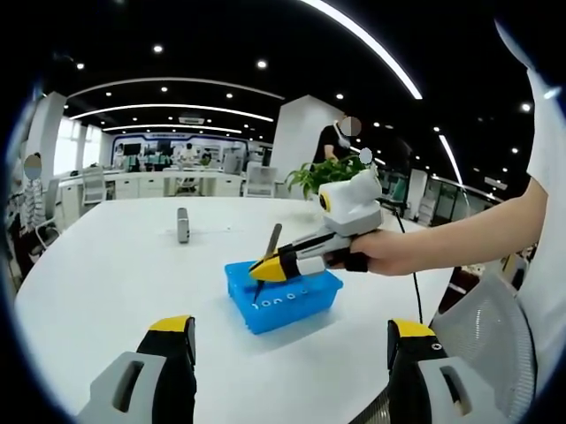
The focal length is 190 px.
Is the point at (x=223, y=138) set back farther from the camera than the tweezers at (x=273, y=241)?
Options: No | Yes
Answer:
Yes
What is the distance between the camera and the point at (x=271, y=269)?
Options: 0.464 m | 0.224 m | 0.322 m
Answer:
0.224 m
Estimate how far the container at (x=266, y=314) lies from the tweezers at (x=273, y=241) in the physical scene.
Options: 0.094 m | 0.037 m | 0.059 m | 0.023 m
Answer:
0.094 m
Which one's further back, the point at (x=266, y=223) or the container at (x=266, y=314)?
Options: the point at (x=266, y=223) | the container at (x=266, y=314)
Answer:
the point at (x=266, y=223)
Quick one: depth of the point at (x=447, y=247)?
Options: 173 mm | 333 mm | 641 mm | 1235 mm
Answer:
173 mm
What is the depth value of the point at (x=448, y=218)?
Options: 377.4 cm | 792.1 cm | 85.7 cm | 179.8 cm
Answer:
377.4 cm
